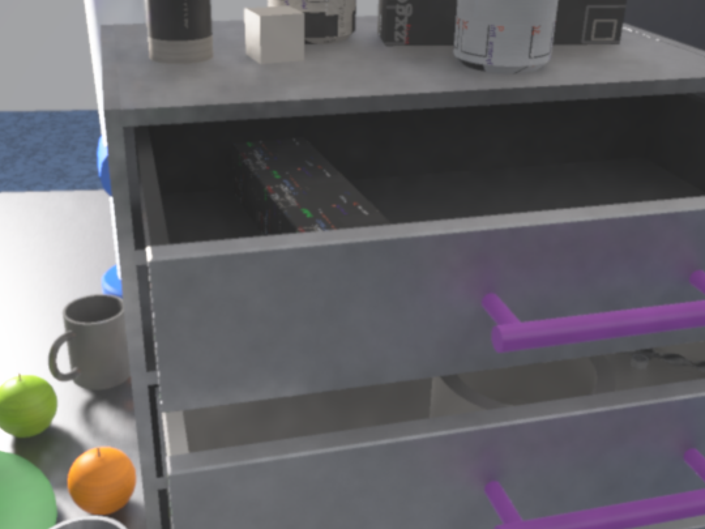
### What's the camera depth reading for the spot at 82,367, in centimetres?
95.4cm

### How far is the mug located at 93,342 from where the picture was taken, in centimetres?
93.8cm

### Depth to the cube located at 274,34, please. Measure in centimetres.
55.1cm

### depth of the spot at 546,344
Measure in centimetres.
34.5cm

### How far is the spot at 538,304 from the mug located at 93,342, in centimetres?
67.3cm

